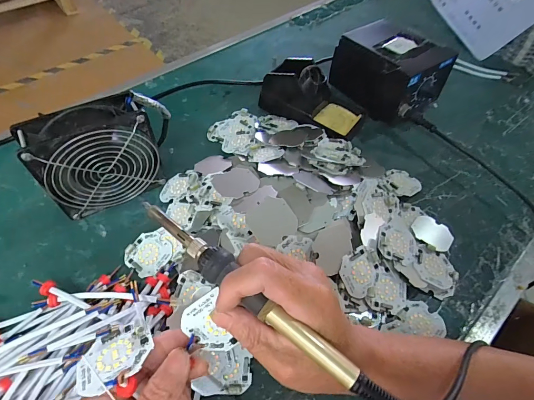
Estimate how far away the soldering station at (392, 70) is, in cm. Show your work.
Opposite edges: (335, 48), (440, 94)
Actual span ≈ 17.9 cm
Apparent span = √((440 - 335)² + (94 - 48)²) = 115 px
Focal length ≈ 330 px
Distance = focal length × actual span / apparent span = 330 × 17.9 / 115 = 51.4 cm
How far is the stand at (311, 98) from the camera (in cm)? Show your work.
Opposite edges: (263, 77), (364, 117)
Actual span ≈ 16.0 cm
Apparent span = √((364 - 263)² + (117 - 77)²) = 109 px
Distance = focal length × actual span / apparent span = 330 × 16.0 / 109 = 48.4 cm
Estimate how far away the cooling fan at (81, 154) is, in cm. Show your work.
Opposite edges: (18, 158), (171, 114)
Actual span ≈ 17.7 cm
Apparent span = √((171 - 18)² + (158 - 114)²) = 159 px
Distance = focal length × actual span / apparent span = 330 × 17.7 / 159 = 36.7 cm
